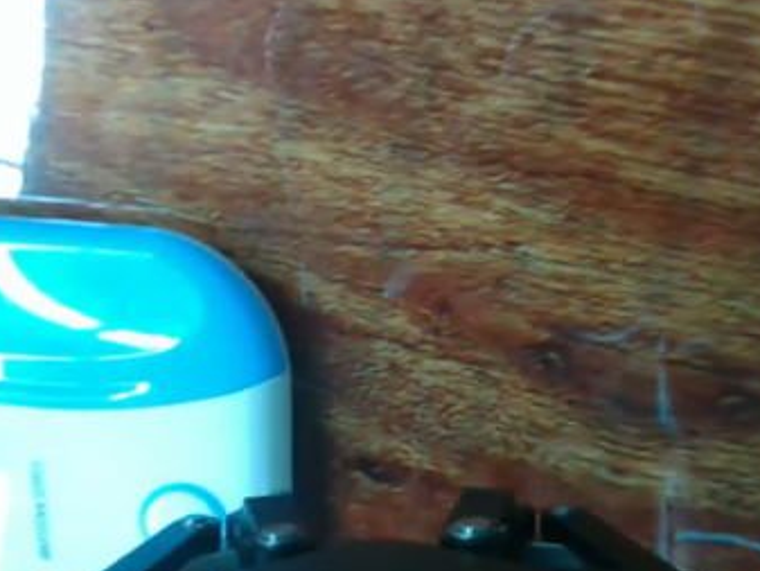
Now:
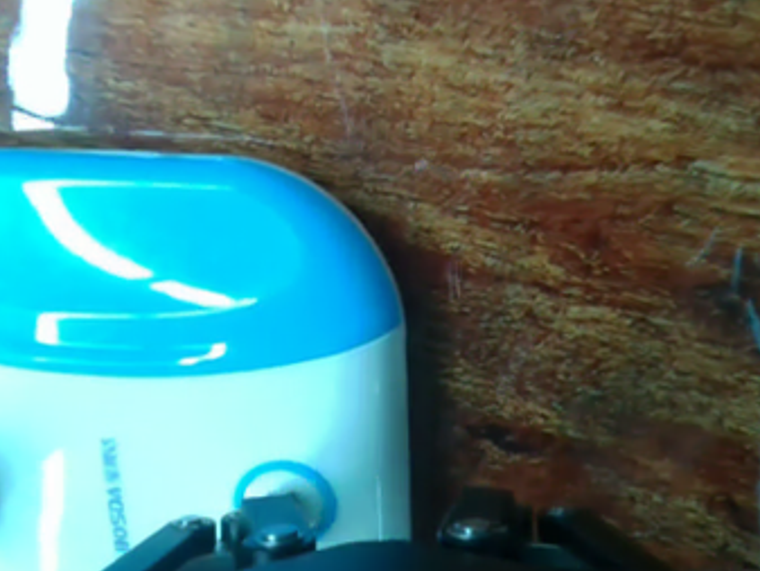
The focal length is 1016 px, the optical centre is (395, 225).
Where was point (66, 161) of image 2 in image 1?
[13, 227]
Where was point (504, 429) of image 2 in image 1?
[372, 462]
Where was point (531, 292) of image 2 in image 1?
[394, 347]
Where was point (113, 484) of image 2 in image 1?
[40, 499]
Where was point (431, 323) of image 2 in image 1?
[313, 371]
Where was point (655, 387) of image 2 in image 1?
[492, 428]
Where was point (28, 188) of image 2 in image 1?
out of view
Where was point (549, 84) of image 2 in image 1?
[407, 180]
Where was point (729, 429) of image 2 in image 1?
[551, 465]
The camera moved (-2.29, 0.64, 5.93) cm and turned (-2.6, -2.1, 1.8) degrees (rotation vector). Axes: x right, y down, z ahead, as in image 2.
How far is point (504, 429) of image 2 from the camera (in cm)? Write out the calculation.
Same point in image 1: (372, 462)
Lens distortion: small
With the camera's turn undone = (372, 462) rotated by (2.6, 2.1, -1.8) degrees = (416, 414)
Disparity in x = 416 − 504 = -88 px
Pixels from centre = 416 − 395 = 21 px
Depth = (focal length × move right − pixels from centre × move ahead) ÷ disparity = (1016 × (-2.29) − 21 × 5.93) ÷ (-88) = (-2326.64 − 124.53) ÷ (-88) = -2451.17 ÷ (-88) = 27.9 cm
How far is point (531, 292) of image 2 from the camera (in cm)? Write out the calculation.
Same point in image 1: (394, 347)
Lens distortion: small
With the camera's turn undone = (394, 347) rotated by (2.6, 2.1, -1.8) degrees = (434, 300)
Disparity in x = 434 − 531 = -97 px
Pixels from centre = 434 − 395 = 39 px
Depth = (focal length × move right − pixels from centre × move ahead) ÷ disparity = (1016 × (-2.29) − 39 × 5.93) ÷ (-97) = (-2326.64 − 231.27) ÷ (-97) = -2557.91 ÷ (-97) = 26.4 cm
